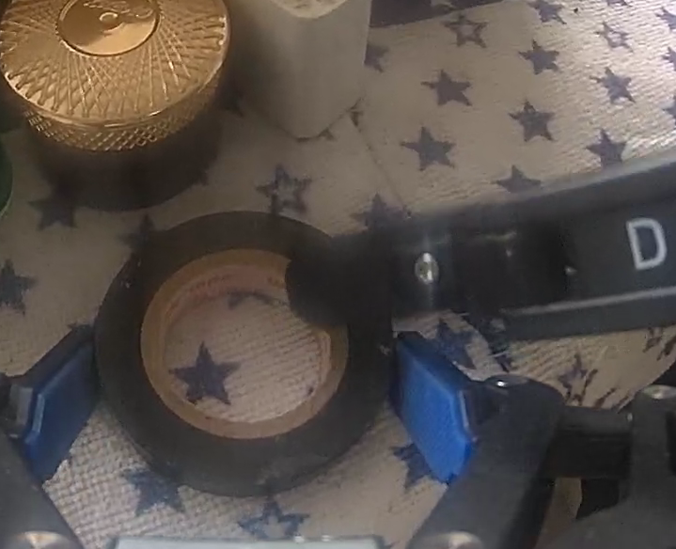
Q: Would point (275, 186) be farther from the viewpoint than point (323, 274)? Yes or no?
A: yes
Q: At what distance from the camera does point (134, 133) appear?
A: about 5.7 inches
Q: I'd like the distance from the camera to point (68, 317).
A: about 6.2 inches
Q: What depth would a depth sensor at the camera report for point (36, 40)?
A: about 5.6 inches
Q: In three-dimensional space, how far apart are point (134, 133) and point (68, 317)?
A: about 1.9 inches
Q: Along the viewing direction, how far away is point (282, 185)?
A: about 7.4 inches
